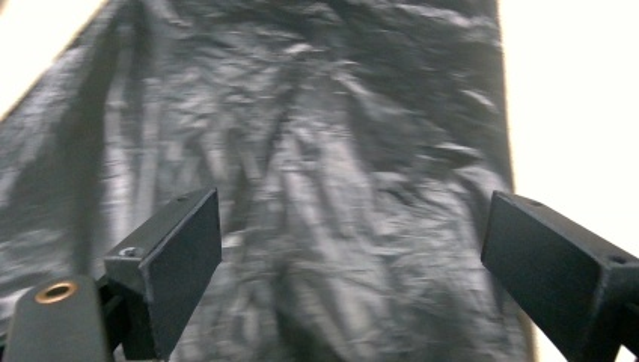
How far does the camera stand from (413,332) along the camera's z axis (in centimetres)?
11.6

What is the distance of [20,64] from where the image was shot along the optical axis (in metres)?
0.16

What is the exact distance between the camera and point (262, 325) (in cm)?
11.2

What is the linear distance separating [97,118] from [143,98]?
0.87 inches

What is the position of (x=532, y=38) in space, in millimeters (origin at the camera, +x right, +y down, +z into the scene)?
(126, -84, 192)

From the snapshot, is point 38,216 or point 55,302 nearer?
point 55,302

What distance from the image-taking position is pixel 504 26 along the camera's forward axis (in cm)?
19.6

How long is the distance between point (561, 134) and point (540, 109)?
0.02m

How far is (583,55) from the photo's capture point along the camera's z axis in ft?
0.61

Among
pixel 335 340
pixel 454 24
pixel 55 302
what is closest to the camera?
pixel 55 302

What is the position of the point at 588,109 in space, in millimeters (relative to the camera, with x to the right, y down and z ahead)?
(138, -37, 166)

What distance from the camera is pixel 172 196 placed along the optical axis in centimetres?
13.3

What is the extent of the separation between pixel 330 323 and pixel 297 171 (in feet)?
0.20

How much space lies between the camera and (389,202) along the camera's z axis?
139mm

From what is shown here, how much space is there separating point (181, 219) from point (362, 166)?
88 millimetres

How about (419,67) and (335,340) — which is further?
(419,67)

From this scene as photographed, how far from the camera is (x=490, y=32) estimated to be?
192 mm

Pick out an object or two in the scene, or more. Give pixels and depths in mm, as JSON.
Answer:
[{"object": "crinkled bag", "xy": [332, 189], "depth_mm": 138}]
